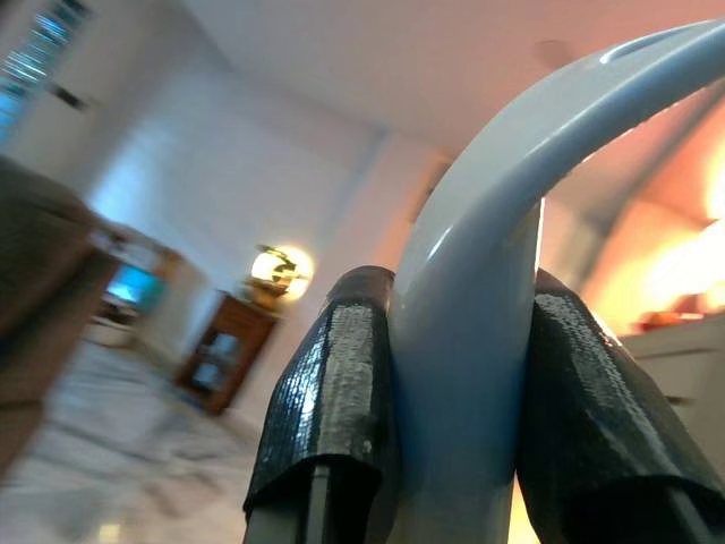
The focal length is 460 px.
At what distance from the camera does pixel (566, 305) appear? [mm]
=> About 72 millimeters.
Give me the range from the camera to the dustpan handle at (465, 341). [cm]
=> Estimated at 6.3 centimeters.
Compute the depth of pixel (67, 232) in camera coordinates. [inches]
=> The depth is 36.5 inches.
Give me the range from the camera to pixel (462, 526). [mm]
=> Maybe 75 millimeters.
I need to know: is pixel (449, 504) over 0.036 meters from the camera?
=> yes
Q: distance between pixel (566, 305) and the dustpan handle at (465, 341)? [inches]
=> That's roughly 0.8 inches.
